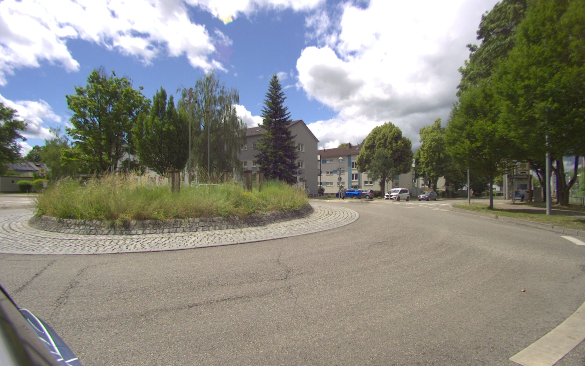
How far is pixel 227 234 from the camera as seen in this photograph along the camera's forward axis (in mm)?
9210

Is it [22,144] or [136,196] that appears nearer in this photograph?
[136,196]

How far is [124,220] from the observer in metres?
9.17

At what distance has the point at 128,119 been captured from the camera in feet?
134

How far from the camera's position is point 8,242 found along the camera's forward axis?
330 inches

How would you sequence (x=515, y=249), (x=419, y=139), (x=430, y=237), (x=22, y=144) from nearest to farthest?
(x=515, y=249), (x=430, y=237), (x=22, y=144), (x=419, y=139)

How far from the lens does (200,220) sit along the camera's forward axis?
9483 millimetres

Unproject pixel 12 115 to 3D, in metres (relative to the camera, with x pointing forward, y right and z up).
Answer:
(50.01, -45.40, 10.65)

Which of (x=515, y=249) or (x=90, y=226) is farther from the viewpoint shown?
(x=90, y=226)

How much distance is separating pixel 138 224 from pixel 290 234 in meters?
4.59

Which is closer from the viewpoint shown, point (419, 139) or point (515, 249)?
point (515, 249)

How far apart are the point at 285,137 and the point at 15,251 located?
35.2 metres

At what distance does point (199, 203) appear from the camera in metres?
9.79

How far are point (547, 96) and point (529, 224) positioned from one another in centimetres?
445

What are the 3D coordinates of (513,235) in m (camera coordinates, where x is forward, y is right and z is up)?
(9.28, 6.88, -1.59)

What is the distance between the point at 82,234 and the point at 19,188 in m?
62.6

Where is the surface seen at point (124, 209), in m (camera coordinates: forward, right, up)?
(9.72, -5.24, -0.87)

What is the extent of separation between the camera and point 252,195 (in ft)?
37.7

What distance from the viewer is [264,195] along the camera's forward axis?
13114 mm

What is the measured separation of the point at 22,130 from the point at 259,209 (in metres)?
61.2

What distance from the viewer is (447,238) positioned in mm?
8554

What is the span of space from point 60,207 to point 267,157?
28635 millimetres

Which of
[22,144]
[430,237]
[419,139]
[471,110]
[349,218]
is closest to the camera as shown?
[430,237]
